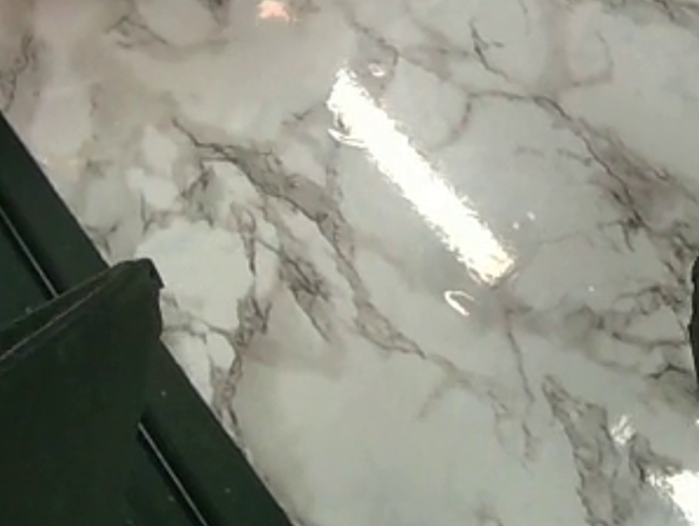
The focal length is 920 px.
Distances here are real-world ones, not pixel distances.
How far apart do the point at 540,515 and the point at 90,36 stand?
0.302m

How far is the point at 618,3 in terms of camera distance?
0.415m

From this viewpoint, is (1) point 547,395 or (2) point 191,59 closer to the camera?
(1) point 547,395

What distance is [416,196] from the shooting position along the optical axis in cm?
40.8

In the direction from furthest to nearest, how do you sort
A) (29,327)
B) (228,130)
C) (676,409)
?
(228,130) → (676,409) → (29,327)

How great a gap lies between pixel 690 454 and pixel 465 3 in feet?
0.738

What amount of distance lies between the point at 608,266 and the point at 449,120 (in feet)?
0.318

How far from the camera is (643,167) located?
39.5cm

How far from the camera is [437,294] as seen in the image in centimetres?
39.7

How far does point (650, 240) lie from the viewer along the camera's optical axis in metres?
0.387

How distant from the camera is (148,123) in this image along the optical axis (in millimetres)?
437

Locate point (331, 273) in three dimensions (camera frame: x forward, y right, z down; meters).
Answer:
(0.406, -0.007, 0.004)

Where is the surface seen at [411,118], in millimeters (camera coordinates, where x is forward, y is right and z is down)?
(417, 29, -66)

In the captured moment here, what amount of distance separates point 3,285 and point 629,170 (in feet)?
0.926

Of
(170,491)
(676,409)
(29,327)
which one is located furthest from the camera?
(170,491)

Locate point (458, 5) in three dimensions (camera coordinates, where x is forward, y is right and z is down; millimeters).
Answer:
(427, 52, -122)

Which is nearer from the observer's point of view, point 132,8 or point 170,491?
point 170,491

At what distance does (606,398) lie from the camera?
0.375m

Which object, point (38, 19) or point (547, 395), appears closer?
point (547, 395)

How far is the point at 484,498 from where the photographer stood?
374mm

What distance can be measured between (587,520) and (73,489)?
0.931 ft

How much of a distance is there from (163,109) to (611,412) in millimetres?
243

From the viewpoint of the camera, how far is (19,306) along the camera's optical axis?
427mm
